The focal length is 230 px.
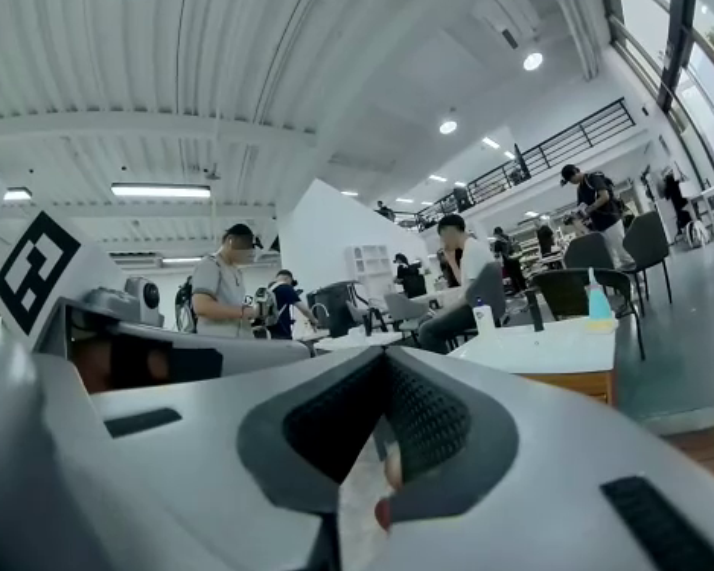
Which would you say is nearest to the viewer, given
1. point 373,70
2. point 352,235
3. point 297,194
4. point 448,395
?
point 448,395

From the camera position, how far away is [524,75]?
129.33 inches

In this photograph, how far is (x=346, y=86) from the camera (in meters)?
1.49

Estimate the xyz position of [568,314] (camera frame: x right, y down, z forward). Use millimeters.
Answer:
(1064, 200, 910)

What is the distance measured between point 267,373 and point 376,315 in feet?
9.46

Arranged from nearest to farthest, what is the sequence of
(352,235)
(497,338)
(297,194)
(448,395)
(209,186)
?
(448,395) < (497,338) < (209,186) < (297,194) < (352,235)

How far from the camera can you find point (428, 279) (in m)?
2.50

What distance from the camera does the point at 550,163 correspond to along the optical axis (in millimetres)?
4036

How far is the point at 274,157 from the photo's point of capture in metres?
2.50

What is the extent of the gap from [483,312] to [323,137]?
214.5 cm

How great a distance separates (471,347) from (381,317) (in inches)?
76.65

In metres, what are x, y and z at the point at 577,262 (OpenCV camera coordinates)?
(1.855, -0.108, 1.439)

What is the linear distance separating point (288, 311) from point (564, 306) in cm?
252.5

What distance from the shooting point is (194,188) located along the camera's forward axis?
7.126ft

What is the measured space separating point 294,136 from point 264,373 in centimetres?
256.5

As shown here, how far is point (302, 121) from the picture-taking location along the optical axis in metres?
1.95

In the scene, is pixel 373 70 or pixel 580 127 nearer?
pixel 373 70

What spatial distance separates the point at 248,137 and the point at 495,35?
5.33m

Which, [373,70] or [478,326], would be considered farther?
[373,70]

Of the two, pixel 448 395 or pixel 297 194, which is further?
pixel 297 194

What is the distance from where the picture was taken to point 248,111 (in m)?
1.67

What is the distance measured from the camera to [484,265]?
4.294 ft

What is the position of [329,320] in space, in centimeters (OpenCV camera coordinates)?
(-35.7, 45.7, 305.5)
